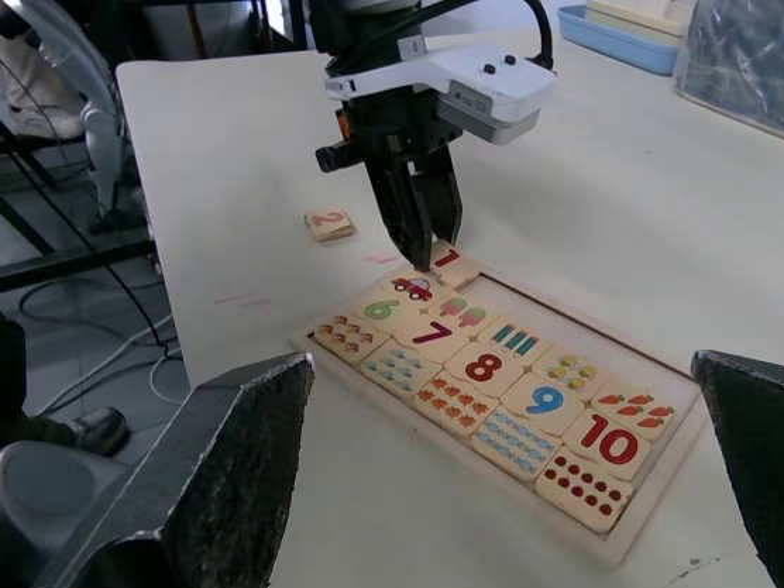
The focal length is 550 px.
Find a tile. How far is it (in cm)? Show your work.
Pixel: (574, 482)
Endpoints: (547, 466), (619, 513)
Apparent size = sqrt((619 - 547)^2 + (513 - 466)^2) = 86 px
Physical size: about 3.5 cm
Distance from the camera = focal length * physical size / apparent size = 550 * 3.5 / 86 = 22.4 cm
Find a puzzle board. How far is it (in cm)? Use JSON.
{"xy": [578, 422], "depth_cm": 25.9}
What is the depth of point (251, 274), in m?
0.346
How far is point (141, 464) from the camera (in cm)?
6.2
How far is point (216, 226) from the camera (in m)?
0.389
